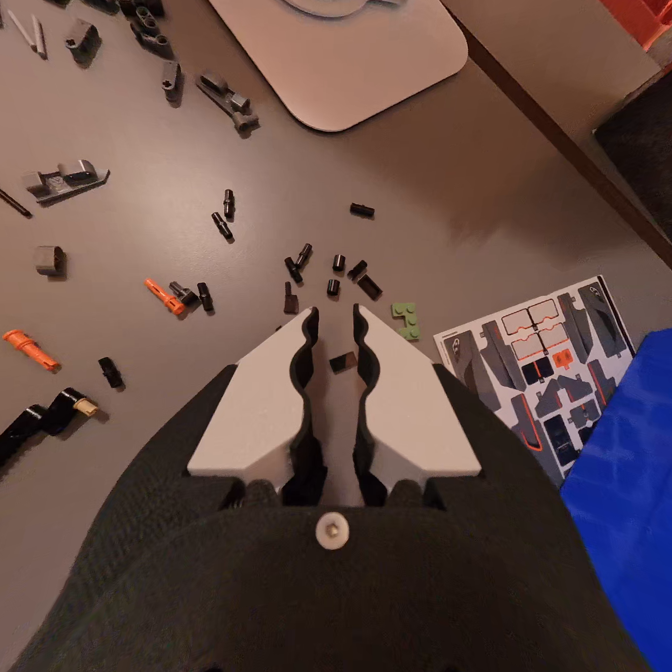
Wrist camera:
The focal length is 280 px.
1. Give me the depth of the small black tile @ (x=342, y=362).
17.1 centimetres.
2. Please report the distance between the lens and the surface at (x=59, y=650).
4.0 centimetres.
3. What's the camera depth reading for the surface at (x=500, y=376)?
19.4 centimetres.
